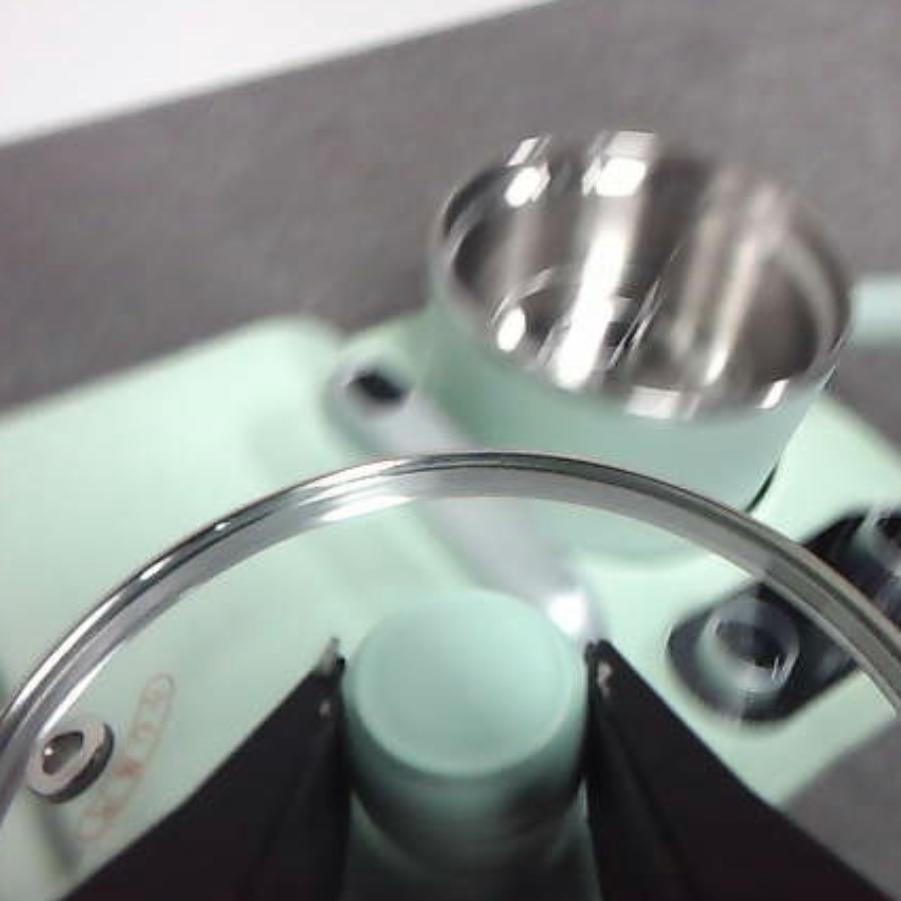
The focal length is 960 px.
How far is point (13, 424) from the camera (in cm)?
35.3
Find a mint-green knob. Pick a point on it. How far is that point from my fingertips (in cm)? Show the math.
Where the fingertips would meet: at (474, 682), depth ≈ 12.3 cm
Mint-green knob: at (466, 688), depth ≈ 11.0 cm
Ahead = object depth − fingertip depth = 11.0 − 12.3 = -1.3 cm
Right of the fingertips ≈ -0.1 cm
Down from the fingertips ≈ -0.2 cm
Distance = √(ahead² + right² + down²) = √((-1.3)² + (-0.1)² + (-0.2)²) = 1.3 cm
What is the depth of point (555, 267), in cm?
41.6
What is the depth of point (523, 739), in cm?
10.5
